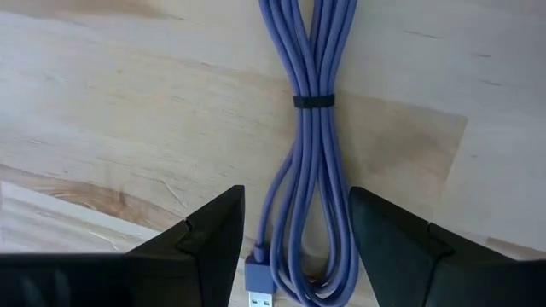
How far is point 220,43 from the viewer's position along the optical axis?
0.403ft

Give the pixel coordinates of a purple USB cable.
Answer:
(311, 128)

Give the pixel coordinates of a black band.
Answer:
(313, 101)

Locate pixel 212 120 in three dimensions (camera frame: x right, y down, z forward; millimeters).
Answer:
(-30, -17, 130)

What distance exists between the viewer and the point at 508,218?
0.110 metres

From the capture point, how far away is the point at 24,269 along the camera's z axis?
0.111 ft

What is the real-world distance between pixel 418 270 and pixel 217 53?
11.2 centimetres

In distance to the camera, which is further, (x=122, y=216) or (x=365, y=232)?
(x=122, y=216)

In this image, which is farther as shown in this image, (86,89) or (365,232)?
(86,89)

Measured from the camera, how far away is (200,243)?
6.3 cm

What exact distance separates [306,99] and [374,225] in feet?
0.180

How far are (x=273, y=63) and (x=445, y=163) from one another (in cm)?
8.3

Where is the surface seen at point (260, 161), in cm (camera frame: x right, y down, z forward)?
(-0.7, 0.3, 12.9)

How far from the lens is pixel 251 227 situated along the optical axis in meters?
0.136

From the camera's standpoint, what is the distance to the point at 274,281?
0.135 metres

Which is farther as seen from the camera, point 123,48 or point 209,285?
point 123,48

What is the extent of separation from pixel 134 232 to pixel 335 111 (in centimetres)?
12.6

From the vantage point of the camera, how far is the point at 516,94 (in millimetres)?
102

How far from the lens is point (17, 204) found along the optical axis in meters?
0.168
